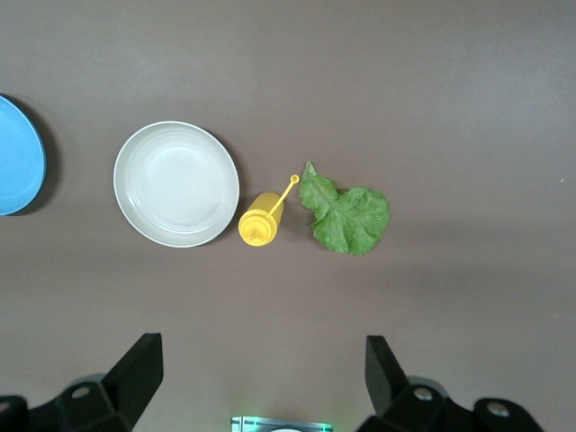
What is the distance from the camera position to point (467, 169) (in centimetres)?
53.3

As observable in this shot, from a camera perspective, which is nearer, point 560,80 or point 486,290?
point 560,80

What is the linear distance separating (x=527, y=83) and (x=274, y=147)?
37.9 centimetres

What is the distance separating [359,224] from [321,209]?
0.212 ft

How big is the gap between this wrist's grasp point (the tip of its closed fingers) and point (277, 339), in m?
0.485

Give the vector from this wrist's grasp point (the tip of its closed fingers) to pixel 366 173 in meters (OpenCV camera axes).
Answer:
(0.130, -0.129, 0.379)

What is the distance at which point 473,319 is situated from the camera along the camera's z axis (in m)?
0.593

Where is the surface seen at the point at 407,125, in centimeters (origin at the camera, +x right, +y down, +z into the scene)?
(17.6, -13.8, 52.2)

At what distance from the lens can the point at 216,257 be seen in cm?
58.9

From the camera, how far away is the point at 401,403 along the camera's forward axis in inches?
3.97

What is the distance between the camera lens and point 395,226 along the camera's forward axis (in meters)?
0.562

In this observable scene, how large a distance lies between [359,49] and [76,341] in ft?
2.299

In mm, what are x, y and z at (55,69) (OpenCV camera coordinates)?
(-359, -226, 527)

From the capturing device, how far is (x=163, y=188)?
1.832ft

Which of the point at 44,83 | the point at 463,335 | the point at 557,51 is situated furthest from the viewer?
the point at 463,335

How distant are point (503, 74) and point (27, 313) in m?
0.888

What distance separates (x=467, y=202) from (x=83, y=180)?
24.40 inches

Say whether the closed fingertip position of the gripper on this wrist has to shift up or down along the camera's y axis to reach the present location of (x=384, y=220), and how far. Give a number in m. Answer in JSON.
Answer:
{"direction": "up", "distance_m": 0.056}

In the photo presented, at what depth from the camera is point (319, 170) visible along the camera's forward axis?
546 millimetres

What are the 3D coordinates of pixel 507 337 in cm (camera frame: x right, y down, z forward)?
(37.6, 20.9, 59.8)

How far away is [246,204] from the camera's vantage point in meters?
0.564

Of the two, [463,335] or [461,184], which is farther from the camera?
[463,335]

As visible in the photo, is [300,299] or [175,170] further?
[300,299]

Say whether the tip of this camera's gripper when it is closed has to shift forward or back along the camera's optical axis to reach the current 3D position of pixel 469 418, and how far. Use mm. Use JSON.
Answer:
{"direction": "back", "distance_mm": 64}

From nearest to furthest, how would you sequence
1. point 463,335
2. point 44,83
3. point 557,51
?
point 557,51 < point 44,83 < point 463,335

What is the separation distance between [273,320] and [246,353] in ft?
0.276

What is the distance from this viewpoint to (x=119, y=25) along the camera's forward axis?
0.507 metres
